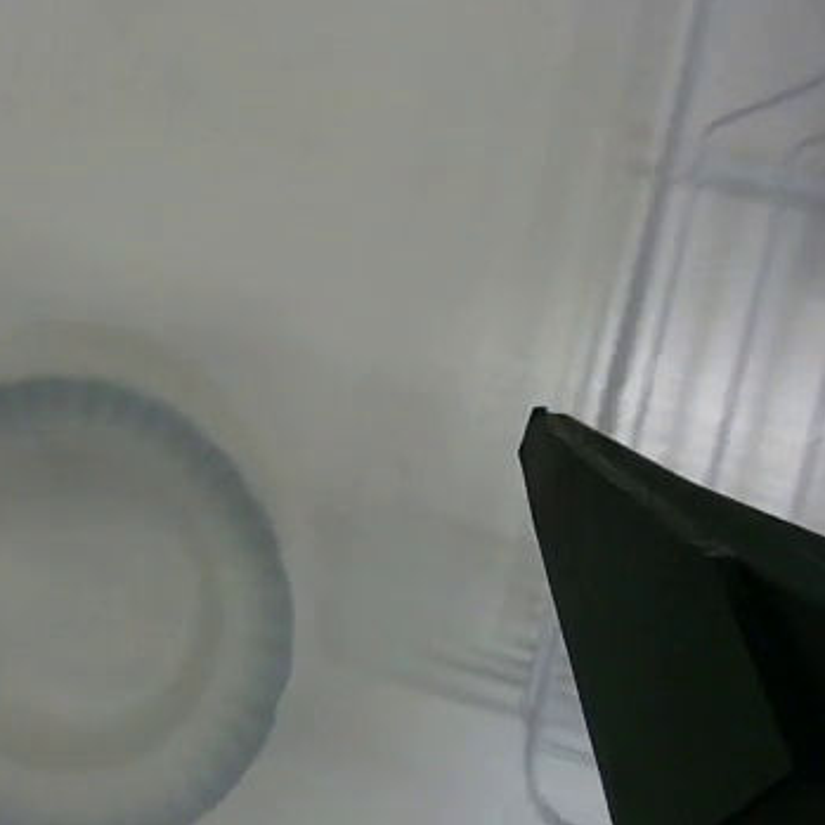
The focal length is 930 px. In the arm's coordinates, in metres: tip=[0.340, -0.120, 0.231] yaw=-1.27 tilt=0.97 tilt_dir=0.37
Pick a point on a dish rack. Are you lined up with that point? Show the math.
Dish rack: pixel (814, 346)
Where the gripper would land if lowered vertically: (327, 418)
Error right in the picture ≈ 0.185 m
Error up in the picture ≈ 0.024 m
Picture right, in the arm's axes = (cos(yaw), sin(yaw)) = (cos(-1.27), sin(-1.27)) = (0.296, -0.955)
Picture up, in the arm's axes = (-sin(yaw), cos(yaw)) = (0.955, 0.296)
Move = error right * picture right + error up * picture up = 0.185 * (0.296, -0.955) + 0.024 * (0.955, 0.296) = (0.078, -0.170) m
New position = tip + move = (0.340, -0.120) + (0.078, -0.170) = (0.418, -0.290) m
Distance to move = sqrt(0.078^2 + (-0.170)^2) = 0.187 m
Lined up (within 0.02 m)? 0.187 >= 0.02, so no
